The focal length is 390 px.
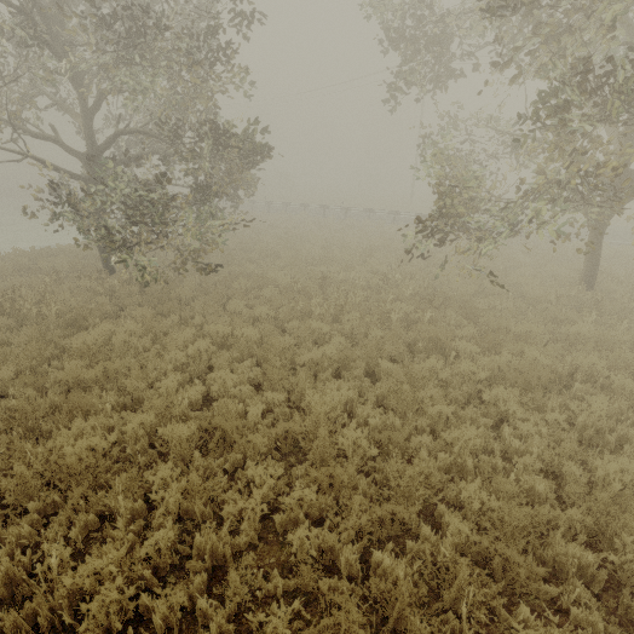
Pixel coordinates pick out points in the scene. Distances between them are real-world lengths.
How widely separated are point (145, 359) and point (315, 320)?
387 cm

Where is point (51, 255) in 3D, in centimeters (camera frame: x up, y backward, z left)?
(276, -1727, 1220)

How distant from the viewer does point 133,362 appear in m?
7.83

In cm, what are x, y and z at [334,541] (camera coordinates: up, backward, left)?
(-247, -410, -19)

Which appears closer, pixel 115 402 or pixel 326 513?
pixel 326 513

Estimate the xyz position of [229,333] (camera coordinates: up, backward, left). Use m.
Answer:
(-0.41, -9.11, 2.11)

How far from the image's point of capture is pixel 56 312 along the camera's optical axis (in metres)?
9.94

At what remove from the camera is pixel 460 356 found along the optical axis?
8.74 m

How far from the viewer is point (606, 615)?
12.3 feet

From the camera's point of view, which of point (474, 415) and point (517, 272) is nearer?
point (474, 415)

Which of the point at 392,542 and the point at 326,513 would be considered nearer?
the point at 392,542

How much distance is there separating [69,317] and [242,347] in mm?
4850

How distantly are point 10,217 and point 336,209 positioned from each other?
105ft

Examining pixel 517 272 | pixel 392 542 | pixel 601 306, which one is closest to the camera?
pixel 392 542

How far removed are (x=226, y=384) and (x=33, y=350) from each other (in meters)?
4.29

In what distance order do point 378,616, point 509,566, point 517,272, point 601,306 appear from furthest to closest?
point 517,272
point 601,306
point 509,566
point 378,616

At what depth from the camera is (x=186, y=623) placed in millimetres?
3442

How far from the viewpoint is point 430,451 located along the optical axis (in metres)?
5.69

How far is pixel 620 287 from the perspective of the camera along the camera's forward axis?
40.5ft

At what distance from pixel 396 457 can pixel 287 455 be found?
160 cm

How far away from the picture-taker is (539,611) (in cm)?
375

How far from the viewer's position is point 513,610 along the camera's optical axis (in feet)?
12.3

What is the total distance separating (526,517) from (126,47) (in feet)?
40.3
